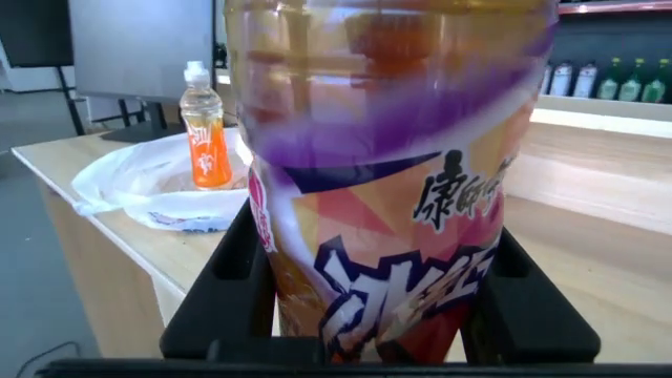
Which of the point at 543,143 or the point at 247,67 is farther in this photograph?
the point at 543,143

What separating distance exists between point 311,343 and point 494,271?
0.050 metres

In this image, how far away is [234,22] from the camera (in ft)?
0.205

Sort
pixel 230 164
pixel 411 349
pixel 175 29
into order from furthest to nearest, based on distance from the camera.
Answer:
pixel 175 29 > pixel 230 164 > pixel 411 349

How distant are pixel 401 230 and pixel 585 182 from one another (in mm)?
591

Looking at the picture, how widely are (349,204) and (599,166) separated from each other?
1.932 ft

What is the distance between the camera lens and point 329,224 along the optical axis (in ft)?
0.220

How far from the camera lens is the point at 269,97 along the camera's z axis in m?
0.061

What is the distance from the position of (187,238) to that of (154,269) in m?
0.065

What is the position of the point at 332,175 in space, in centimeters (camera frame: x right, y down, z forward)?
(0.0, -0.2, 6.2)

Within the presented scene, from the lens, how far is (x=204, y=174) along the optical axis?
0.622 m

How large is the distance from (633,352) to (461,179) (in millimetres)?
390

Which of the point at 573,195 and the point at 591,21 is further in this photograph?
the point at 591,21

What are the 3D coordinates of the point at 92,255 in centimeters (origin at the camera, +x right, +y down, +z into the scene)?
(-78.1, 21.2, 111.7)

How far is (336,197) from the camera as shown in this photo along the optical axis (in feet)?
0.210

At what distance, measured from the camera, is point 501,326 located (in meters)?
0.070

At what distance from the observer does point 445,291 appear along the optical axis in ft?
0.248

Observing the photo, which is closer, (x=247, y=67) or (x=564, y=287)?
(x=247, y=67)

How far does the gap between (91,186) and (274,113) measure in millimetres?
610

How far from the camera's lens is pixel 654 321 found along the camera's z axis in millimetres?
351

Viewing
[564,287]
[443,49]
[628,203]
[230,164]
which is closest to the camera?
[443,49]

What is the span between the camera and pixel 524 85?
2.40 inches

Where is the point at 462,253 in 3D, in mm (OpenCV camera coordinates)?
(26, 13, 72)
